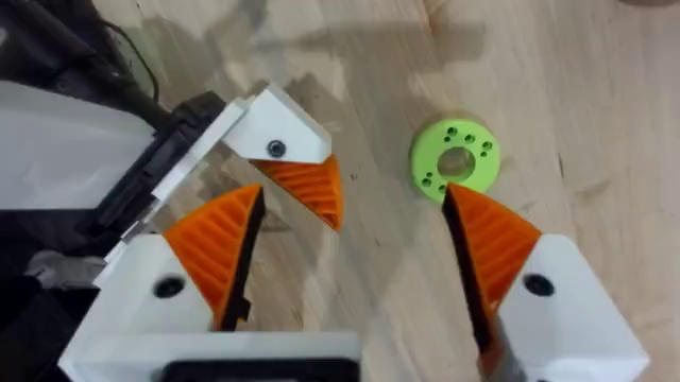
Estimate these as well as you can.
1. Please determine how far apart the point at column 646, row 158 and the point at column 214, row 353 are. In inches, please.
approx. 18.8 inches
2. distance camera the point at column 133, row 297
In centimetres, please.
approx. 11.0 centimetres
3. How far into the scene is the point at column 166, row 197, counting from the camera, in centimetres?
approx. 22.4 centimetres
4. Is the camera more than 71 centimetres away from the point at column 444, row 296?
nope
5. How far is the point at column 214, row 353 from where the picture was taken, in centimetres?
approx. 9.1 centimetres
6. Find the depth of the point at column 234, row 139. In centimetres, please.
approx. 22.5 centimetres
